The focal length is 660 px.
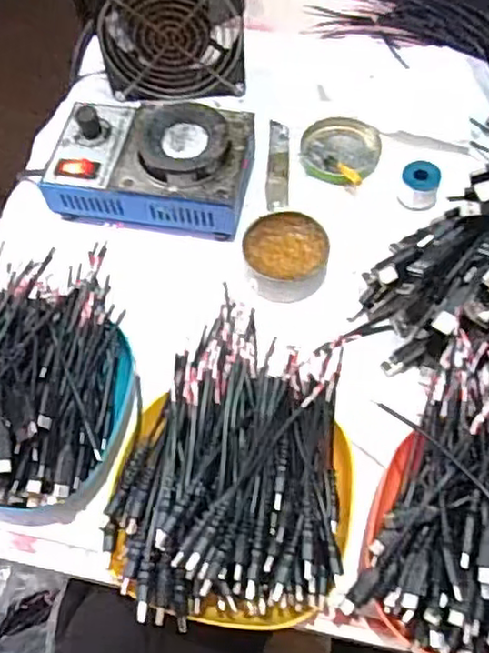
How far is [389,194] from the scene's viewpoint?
20.70 inches

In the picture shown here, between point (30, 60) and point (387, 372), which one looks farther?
point (30, 60)

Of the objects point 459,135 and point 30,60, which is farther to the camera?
point 30,60

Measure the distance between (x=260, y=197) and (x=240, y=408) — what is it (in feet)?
0.707

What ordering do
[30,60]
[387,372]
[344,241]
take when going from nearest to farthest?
[387,372]
[344,241]
[30,60]

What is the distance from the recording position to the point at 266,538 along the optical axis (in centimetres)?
34.3

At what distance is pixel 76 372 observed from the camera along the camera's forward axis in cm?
41.3

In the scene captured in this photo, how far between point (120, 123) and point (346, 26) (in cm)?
24.5

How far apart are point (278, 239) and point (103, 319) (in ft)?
0.475

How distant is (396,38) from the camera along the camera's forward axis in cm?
60.8

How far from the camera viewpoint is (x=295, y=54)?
0.611 meters

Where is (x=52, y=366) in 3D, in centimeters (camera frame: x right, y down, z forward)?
(-11.9, 2.5, 40.8)

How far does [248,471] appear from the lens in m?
0.359

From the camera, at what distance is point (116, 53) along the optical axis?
1.857 ft

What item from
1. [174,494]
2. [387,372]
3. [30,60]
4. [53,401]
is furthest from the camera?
[30,60]

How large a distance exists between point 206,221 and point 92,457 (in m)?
0.199

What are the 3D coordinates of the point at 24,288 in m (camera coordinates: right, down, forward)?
(-0.141, -0.024, 0.424)

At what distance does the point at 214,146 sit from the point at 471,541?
31.3 cm

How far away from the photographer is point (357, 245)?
50.4 centimetres

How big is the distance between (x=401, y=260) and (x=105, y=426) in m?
0.226

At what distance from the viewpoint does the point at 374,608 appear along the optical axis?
0.345 m

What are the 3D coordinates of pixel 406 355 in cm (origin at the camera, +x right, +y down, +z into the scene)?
(11.0, 2.0, 44.4)

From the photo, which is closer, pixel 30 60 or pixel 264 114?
pixel 264 114
